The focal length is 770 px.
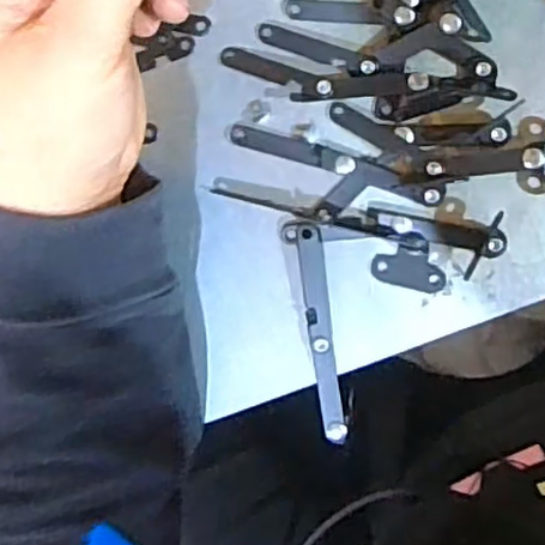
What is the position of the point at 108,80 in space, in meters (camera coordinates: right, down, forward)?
(-0.047, -0.055, 0.217)

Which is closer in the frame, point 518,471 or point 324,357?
point 324,357

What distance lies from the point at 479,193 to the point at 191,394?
139 mm

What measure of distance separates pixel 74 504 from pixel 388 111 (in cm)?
18.1

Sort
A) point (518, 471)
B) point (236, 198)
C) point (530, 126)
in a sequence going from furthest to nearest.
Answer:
point (518, 471) → point (236, 198) → point (530, 126)

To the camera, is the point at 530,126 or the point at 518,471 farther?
the point at 518,471

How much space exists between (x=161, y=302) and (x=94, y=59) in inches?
4.25

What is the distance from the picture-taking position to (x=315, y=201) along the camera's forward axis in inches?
12.42

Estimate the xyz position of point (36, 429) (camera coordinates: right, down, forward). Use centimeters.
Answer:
(-7.7, 5.0, 27.3)

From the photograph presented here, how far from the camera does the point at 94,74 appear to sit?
0.212 metres

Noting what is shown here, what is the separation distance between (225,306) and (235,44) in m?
0.109

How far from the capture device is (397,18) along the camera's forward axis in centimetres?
29.2

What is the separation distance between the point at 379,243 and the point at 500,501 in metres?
0.140

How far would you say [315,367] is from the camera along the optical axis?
32.2 centimetres

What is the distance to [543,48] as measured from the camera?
284mm

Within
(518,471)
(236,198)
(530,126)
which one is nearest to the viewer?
(530,126)

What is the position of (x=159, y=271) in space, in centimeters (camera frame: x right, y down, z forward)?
(-4.0, -0.2, 28.8)

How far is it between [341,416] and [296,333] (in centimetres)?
3.8

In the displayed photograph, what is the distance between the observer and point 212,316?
0.333m

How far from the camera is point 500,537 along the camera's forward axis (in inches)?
13.53

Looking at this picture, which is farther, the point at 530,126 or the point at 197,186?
the point at 197,186

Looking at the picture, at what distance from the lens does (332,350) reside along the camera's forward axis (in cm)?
32.2

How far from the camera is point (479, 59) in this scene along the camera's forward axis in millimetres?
287
